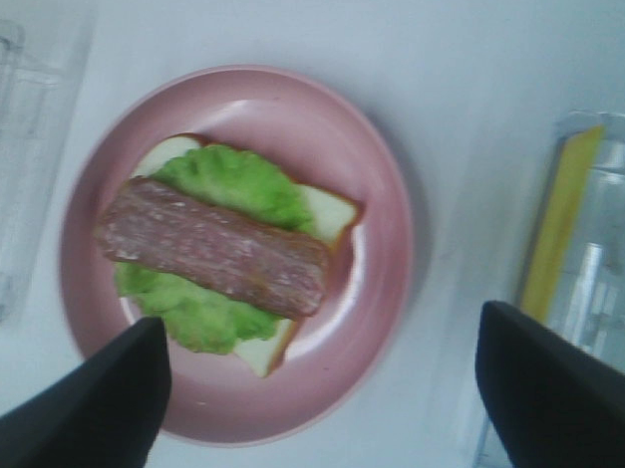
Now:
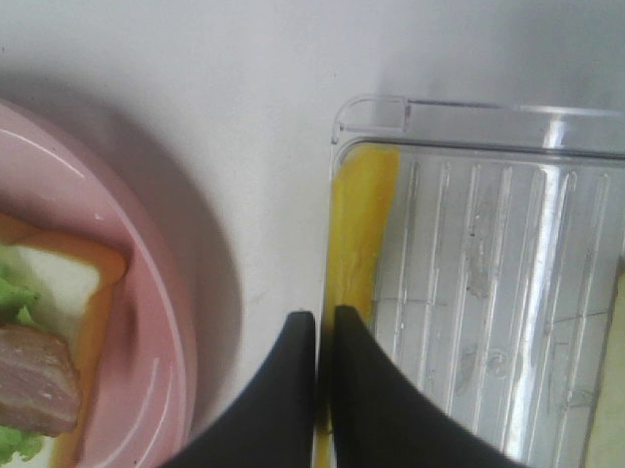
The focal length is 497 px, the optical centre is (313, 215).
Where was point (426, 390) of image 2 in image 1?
[567, 341]
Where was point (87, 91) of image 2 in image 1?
[354, 100]
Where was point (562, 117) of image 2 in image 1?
out of view
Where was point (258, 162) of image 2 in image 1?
[463, 159]
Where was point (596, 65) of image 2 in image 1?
out of view
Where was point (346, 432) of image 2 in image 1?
on the gripper
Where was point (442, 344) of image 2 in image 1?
[583, 306]
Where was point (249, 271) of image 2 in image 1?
[443, 234]
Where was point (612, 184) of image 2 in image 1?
out of view
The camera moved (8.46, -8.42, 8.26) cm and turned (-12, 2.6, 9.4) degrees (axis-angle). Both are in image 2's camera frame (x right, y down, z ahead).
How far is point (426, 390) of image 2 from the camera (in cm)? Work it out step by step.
Match in image 1: (567, 341)
Lens distortion: small
With the camera's turn undone = (567, 341) rotated by (12, -2.6, -9.4) degrees = (542, 194)
Parallax in y = 194 - 390 = -196 px
Pixels from centre = 194 - 215 = -21 px
Depth = (focal length × move down - pixels from centre × move ahead) / parallax = (497 × (-8.42) - (-21) × 8.26) / (-196) = (-4184.74 - (-173.46)) / (-196) = -4011.28 / (-196) = 20.5 cm
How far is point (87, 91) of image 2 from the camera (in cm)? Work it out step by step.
Match in image 1: (354, 100)
Lens distortion: small
With the camera's turn undone = (354, 100) rotated by (12, -2.6, -9.4) degrees = (304, -20)
Parallax in x = 304 - 87 = 217 px
Pixels from centre = 304 - 313 = -9 px
Depth = (focal length × move right - pixels from centre × move ahead) / parallax = (497 × 8.46 - (-9) × 8.26) / 217 = (4204.62 - (-74.34)) / 217 = 4278.96 / 217 = 19.7 cm
